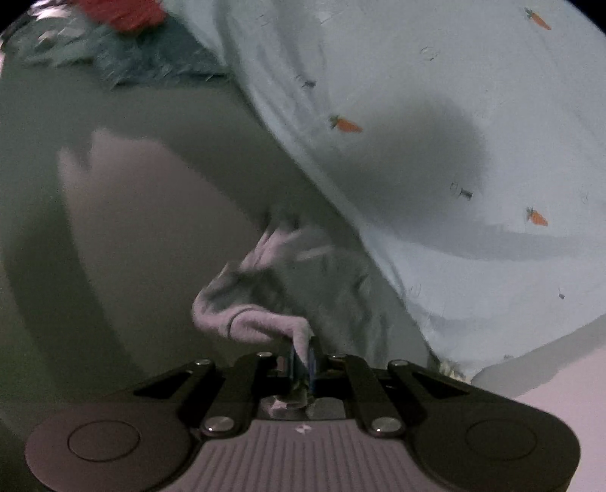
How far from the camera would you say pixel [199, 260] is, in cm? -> 35.2
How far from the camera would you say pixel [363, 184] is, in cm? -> 65.8
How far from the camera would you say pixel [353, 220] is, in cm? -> 68.5
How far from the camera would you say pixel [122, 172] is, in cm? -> 30.2
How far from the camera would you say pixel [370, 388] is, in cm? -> 7.7
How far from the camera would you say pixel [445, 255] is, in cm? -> 69.6
